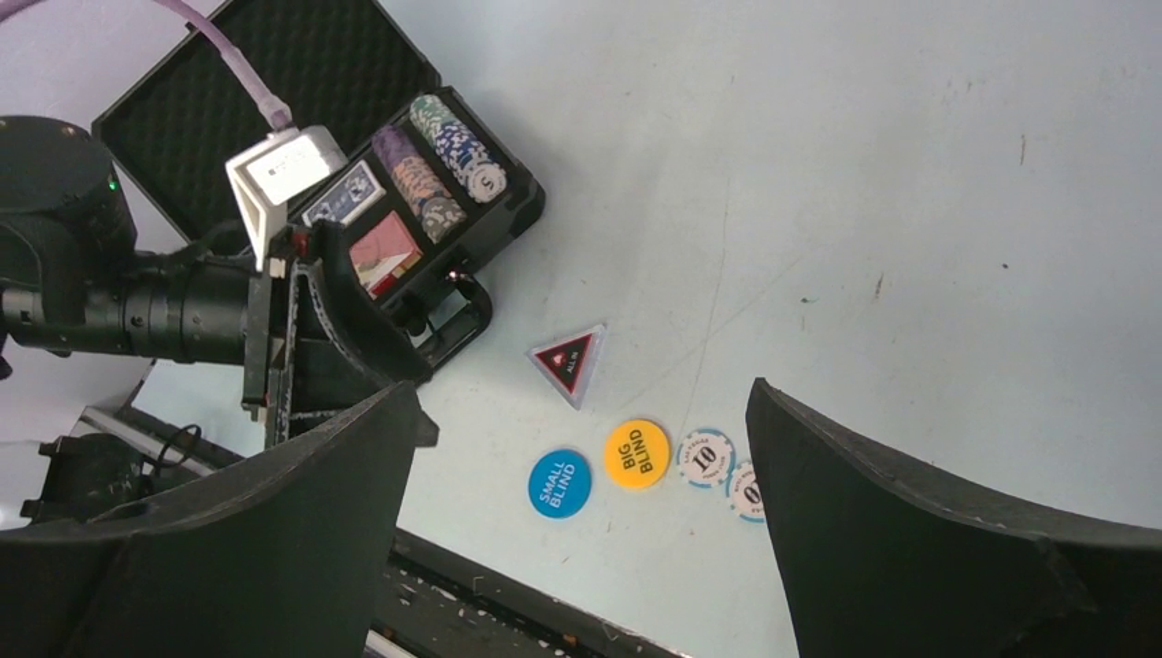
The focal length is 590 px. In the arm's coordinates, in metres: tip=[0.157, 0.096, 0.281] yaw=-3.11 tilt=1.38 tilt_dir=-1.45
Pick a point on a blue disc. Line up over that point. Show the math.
Blue disc: pixel (562, 476)
Going straight down, the gripper lands at: (758, 535)
Error right in the picture ≈ -0.138 m
Error up in the picture ≈ 0.049 m
Picture right, in the arm's axes = (cos(yaw), sin(yaw)) = (cos(-3.11), sin(-3.11)) = (-1.000, -0.032)
Picture up, in the arm's axes = (-sin(yaw), cos(yaw)) = (0.032, -1.000)
Move = error right × picture right + error up × picture up = -0.138 × (-1.000, -0.032) + 0.049 × (0.032, -1.000) = (0.140, -0.045) m
Goal = tip + move = (0.157, 0.096) + (0.140, -0.045) = (0.297, 0.051) m
Length of the move = √(0.140² + (-0.045)²) = 0.147 m
Lined up before the move (within 0.02 m)? 0.147 ≥ 0.02, so no
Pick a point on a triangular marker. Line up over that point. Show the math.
Triangular marker: pixel (562, 359)
Going straight down, the gripper lands at: (758, 535)
Error right in the picture ≈ -0.139 m
Error up in the picture ≈ 0.145 m
Picture right, in the arm's axes = (cos(yaw), sin(yaw)) = (cos(-3.11), sin(-3.11)) = (-1.000, -0.032)
Picture up, in the arm's axes = (-sin(yaw), cos(yaw)) = (0.032, -1.000)
Move = error right × picture right + error up × picture up = -0.139 × (-1.000, -0.032) + 0.145 × (0.032, -1.000) = (0.144, -0.141) m
Goal = tip + move = (0.157, 0.096) + (0.144, -0.141) = (0.301, -0.045) m
Length of the move = √(0.144² + (-0.141)²) = 0.202 m
Lined up before the move (within 0.02 m)? 0.202 ≥ 0.02, so no
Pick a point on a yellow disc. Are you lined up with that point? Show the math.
Yellow disc: pixel (635, 448)
Going straight down, the gripper lands at: (758, 535)
Error right in the picture ≈ -0.079 m
Error up in the picture ≈ 0.064 m
Picture right, in the arm's axes = (cos(yaw), sin(yaw)) = (cos(-3.11), sin(-3.11)) = (-1.000, -0.032)
Picture up, in the arm's axes = (-sin(yaw), cos(yaw)) = (0.032, -1.000)
Move = error right × picture right + error up × picture up = -0.079 × (-1.000, -0.032) + 0.064 × (0.032, -1.000) = (0.081, -0.061) m
Goal = tip + move = (0.157, 0.096) + (0.081, -0.061) = (0.238, 0.035) m
Length of the move = √(0.081² + (-0.061)²) = 0.101 m
Lined up (within 0.02 m)? 0.101 ≥ 0.02, so no
